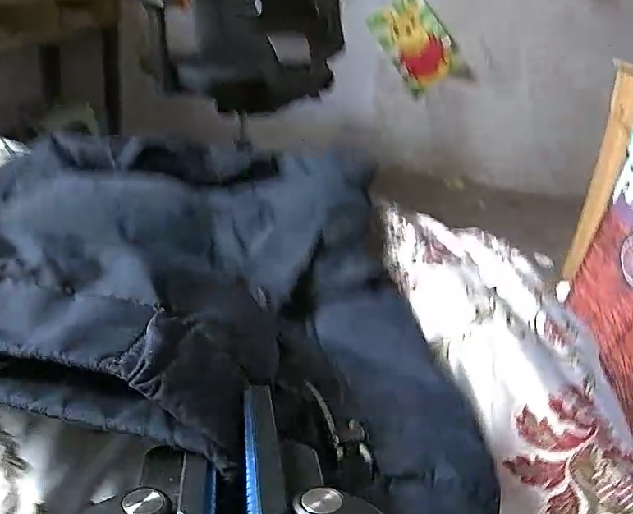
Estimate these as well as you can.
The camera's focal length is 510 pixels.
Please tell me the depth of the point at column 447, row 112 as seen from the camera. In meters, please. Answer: 2.131
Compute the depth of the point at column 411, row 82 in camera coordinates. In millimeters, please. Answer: 2083
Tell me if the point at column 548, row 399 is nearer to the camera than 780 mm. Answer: yes
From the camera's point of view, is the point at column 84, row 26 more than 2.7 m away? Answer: no
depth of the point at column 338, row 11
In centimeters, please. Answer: 135.9
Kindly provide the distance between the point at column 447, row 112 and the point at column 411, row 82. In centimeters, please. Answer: 20.5
